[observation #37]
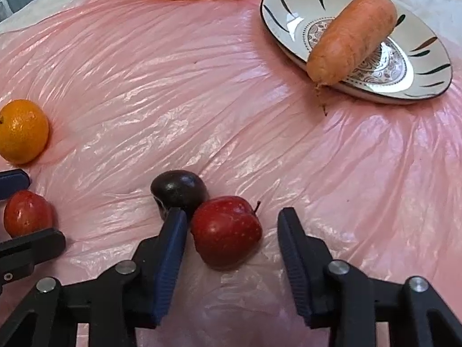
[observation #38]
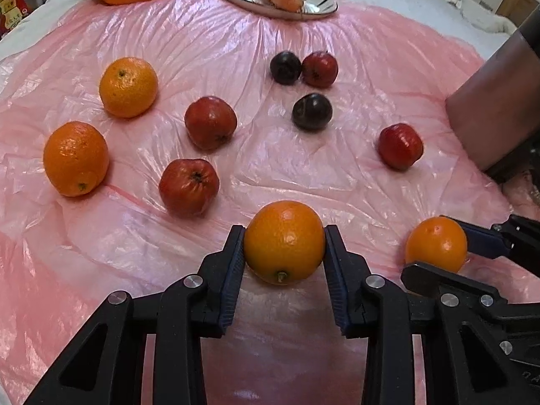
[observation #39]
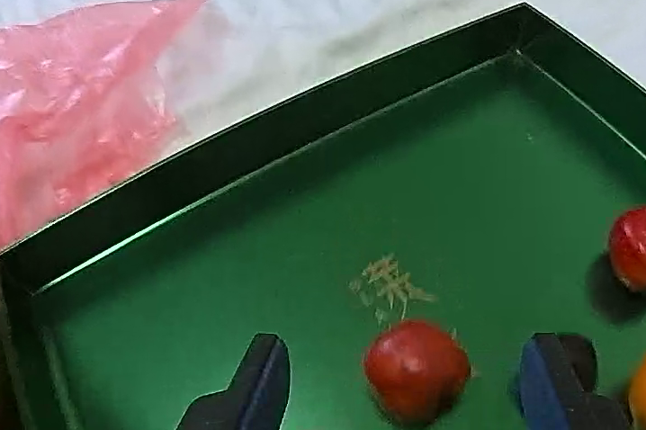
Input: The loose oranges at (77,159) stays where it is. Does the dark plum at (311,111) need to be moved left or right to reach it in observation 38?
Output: left
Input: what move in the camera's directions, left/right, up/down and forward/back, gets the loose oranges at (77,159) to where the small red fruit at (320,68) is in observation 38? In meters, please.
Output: right 0.143 meters, up 0.078 meters, forward 0.098 meters
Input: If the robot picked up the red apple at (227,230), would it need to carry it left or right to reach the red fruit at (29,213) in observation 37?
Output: left
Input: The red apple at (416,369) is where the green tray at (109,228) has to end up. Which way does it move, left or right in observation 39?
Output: right
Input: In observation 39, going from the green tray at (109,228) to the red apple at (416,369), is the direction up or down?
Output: down
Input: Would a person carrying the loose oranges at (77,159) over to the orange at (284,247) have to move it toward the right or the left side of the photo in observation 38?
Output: right
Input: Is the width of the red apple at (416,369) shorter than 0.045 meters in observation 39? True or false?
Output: true
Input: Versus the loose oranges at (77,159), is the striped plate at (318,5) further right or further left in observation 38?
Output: right
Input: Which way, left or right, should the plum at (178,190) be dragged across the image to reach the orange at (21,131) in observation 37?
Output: left
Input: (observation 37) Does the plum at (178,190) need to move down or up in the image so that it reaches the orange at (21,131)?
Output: up
